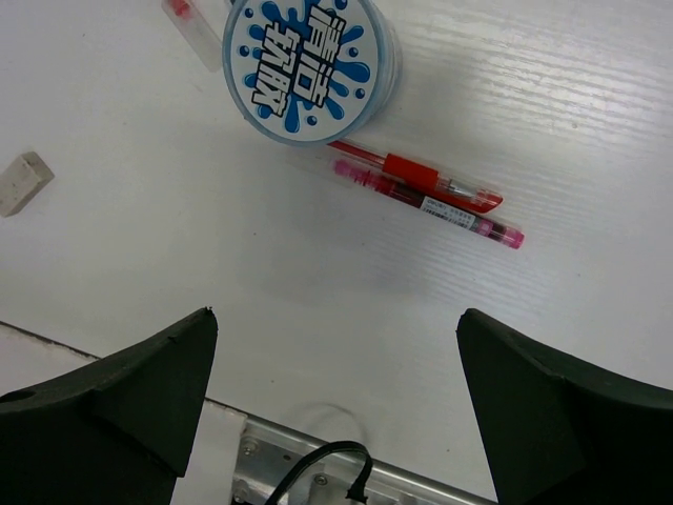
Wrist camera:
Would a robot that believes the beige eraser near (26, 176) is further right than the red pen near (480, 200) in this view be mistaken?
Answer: yes
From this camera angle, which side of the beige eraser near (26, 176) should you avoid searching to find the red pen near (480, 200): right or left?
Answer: left
